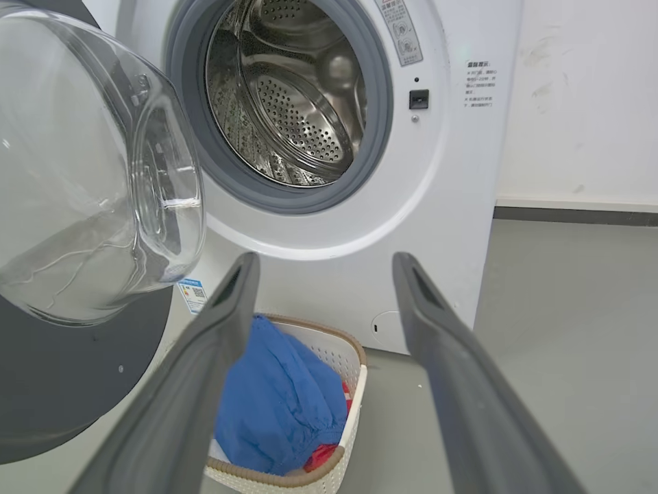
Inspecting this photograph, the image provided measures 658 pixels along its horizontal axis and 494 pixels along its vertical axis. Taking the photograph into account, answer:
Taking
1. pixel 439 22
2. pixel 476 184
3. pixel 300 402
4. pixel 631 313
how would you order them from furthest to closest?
pixel 631 313 → pixel 300 402 → pixel 476 184 → pixel 439 22

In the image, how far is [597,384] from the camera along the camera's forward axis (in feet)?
1.917

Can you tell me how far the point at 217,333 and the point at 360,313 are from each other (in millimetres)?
548

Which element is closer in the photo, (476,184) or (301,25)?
(476,184)

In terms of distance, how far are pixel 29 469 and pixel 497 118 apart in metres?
0.903

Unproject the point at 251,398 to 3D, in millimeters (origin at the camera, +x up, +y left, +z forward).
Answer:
(-225, 117, 504)

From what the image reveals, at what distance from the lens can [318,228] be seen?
1.813ft

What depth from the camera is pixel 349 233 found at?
0.537 meters

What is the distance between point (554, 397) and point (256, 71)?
3.005 ft

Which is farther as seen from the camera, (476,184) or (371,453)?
(371,453)

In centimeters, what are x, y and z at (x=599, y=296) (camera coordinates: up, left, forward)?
(-10.8, -59.4, 74.8)

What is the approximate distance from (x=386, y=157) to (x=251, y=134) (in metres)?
0.521

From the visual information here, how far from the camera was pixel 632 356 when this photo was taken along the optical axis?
0.619 meters

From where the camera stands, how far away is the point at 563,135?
87.1cm

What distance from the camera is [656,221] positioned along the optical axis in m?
0.912

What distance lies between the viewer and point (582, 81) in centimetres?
79.8

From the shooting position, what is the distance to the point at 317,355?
0.589m

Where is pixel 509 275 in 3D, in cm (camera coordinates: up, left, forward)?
(-6.9, -44.0, 83.9)

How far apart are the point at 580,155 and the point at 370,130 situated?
0.752 m

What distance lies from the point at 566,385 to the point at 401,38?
2.025 feet

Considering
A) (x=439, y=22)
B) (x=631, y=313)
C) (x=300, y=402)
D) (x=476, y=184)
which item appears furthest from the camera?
(x=631, y=313)

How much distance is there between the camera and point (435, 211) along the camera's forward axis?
45.5 cm

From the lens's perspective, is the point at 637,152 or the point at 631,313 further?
the point at 637,152
